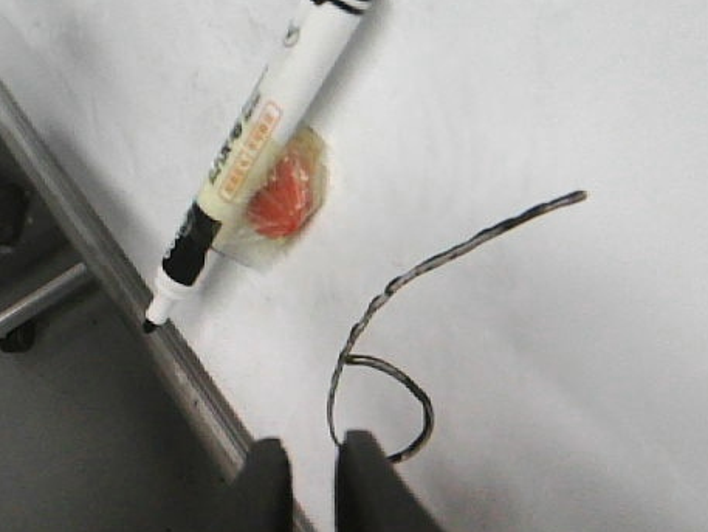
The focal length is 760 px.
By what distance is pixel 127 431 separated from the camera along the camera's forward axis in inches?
50.26

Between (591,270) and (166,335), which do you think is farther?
(166,335)

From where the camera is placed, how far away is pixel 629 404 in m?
0.179

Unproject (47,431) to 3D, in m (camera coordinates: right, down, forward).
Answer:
(-0.542, 0.293, 1.315)

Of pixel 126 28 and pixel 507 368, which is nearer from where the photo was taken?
pixel 507 368

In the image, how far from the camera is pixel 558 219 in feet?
0.611

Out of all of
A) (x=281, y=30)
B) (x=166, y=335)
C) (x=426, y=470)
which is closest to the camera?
(x=426, y=470)

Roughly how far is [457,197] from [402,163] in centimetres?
2.1

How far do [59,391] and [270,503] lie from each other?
1365 mm

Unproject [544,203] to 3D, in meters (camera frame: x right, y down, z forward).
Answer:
(0.046, -0.015, 0.188)

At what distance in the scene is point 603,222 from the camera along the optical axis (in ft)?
0.589

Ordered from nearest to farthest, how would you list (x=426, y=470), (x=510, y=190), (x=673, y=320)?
(x=673, y=320) < (x=510, y=190) < (x=426, y=470)

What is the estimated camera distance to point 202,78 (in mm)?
269

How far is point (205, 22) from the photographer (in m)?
0.265

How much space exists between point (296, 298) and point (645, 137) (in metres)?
0.118

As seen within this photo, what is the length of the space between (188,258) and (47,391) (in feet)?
4.044

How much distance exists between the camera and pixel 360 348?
23.1 cm

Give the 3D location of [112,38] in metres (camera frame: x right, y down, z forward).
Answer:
(-0.097, -0.092, 0.305)

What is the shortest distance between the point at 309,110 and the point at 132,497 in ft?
3.736

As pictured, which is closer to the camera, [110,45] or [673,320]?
[673,320]

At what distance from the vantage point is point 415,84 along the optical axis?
0.687 feet

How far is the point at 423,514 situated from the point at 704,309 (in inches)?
4.15

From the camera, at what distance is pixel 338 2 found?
0.658ft
